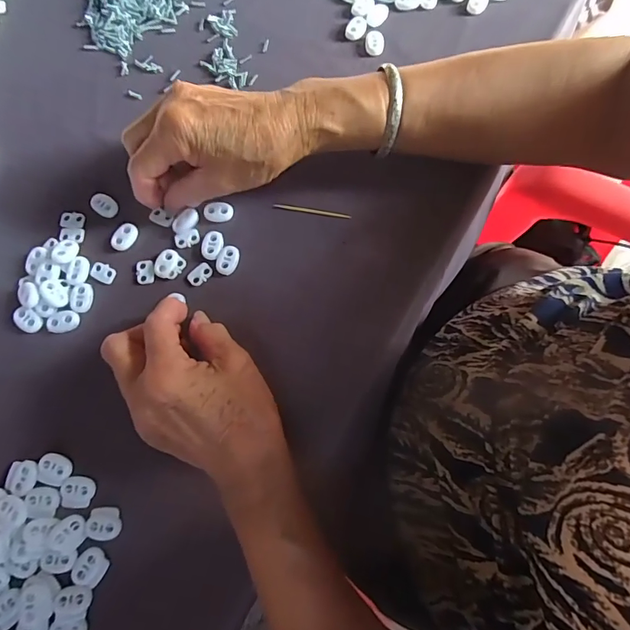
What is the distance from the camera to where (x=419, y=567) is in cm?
30.8

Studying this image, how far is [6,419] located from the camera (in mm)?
299

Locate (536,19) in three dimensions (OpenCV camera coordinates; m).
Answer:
(0.198, -0.264, 0.378)

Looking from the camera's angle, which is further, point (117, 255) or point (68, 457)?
point (117, 255)

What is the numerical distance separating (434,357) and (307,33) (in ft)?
1.01

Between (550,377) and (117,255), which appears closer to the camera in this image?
(550,377)

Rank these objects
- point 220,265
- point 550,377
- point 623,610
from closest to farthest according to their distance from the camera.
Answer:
1. point 623,610
2. point 550,377
3. point 220,265

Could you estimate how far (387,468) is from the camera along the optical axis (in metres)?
0.33

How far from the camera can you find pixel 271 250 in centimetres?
32.5

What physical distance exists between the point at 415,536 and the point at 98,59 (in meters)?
0.48

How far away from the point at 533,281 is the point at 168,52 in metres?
0.37

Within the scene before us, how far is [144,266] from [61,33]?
0.25m

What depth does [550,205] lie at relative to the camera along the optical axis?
1.255 ft

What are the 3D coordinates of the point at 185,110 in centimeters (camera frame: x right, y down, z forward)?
(-8.0, -12.7, 26.2)

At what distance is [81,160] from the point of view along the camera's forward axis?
34.8 centimetres

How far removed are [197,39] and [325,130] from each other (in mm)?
199

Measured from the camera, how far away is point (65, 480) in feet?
0.93

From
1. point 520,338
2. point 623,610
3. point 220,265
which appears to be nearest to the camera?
point 623,610

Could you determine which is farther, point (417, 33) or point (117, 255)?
point (417, 33)

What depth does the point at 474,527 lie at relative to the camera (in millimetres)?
269

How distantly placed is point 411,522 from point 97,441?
0.760ft

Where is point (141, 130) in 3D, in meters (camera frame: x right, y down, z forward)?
(-0.117, -0.125, 0.287)

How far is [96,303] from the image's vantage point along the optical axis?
0.32 metres
